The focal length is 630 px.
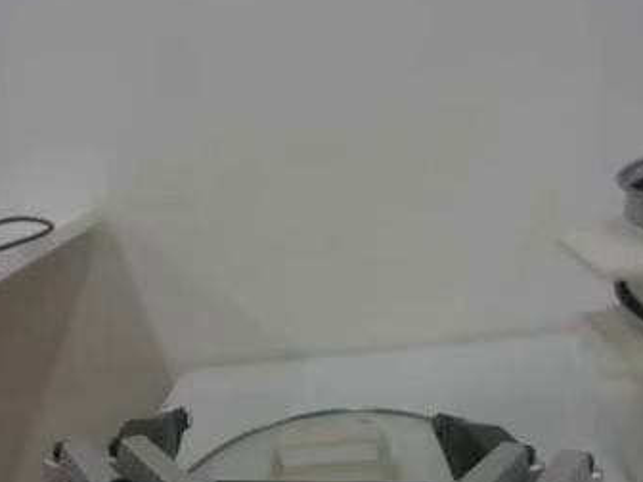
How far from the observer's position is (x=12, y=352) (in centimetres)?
77.2

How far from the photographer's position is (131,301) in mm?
746

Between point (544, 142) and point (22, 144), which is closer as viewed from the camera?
point (544, 142)

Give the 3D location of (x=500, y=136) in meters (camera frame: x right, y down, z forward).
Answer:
(0.186, -0.108, 0.672)

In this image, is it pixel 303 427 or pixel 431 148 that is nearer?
pixel 303 427

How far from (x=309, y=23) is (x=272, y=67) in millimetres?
59

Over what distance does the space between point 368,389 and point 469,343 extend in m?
0.141

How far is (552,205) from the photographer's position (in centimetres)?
68.0

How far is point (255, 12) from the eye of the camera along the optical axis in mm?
672

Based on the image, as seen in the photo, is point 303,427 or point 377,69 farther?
point 377,69

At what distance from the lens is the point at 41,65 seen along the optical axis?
70.5 cm

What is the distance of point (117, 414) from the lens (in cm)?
77.6

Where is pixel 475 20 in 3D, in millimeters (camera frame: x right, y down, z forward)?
(154, -222, 653)

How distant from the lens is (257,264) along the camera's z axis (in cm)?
72.3

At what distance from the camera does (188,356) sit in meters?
0.752

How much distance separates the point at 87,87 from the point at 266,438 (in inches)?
17.20

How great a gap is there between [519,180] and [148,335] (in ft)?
1.514
